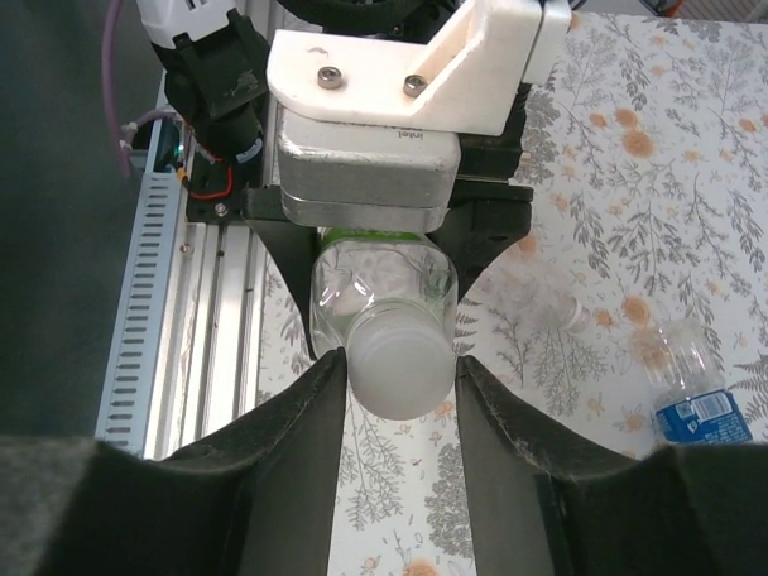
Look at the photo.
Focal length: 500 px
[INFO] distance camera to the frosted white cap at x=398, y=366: 0.146 m
